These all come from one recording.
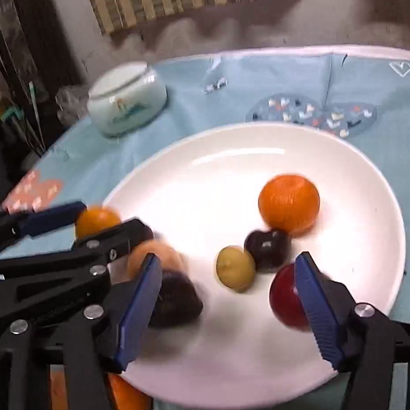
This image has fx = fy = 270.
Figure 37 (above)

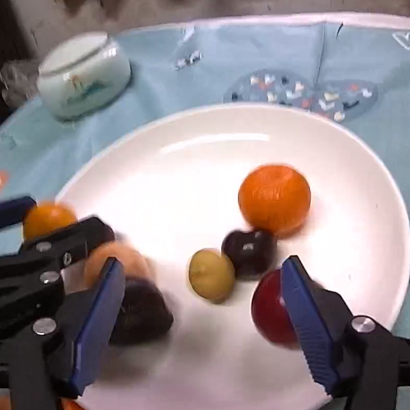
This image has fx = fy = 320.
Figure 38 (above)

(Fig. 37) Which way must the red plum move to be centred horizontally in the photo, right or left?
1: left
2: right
1
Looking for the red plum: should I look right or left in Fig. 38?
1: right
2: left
1
